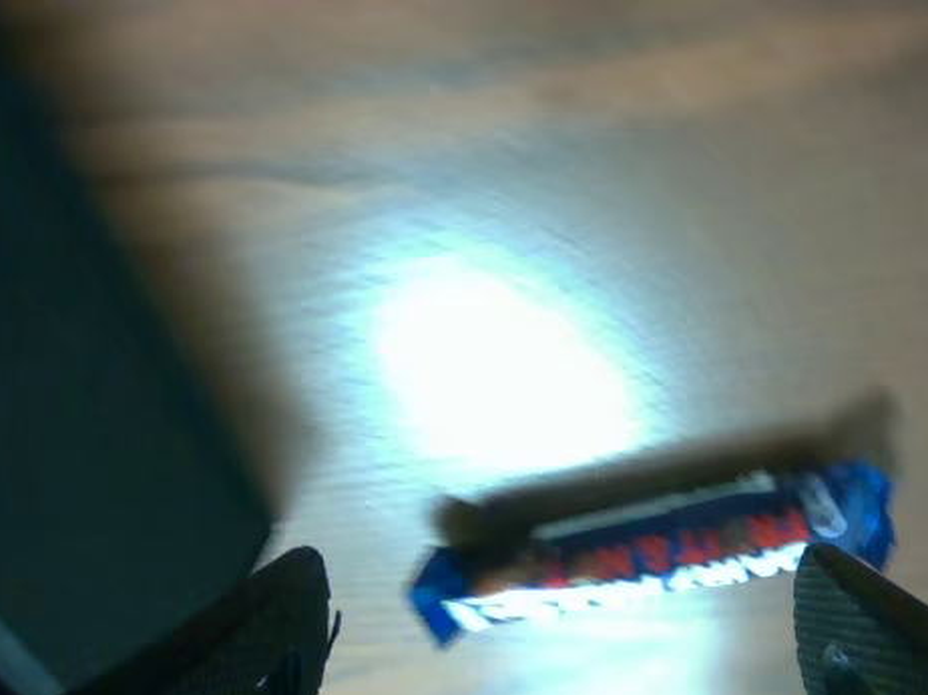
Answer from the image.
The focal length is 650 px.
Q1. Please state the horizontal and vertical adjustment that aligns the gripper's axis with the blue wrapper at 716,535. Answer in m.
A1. Right by 0.045 meters / down by 0.048 meters

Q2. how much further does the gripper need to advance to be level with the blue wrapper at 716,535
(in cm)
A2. 7.3 centimeters

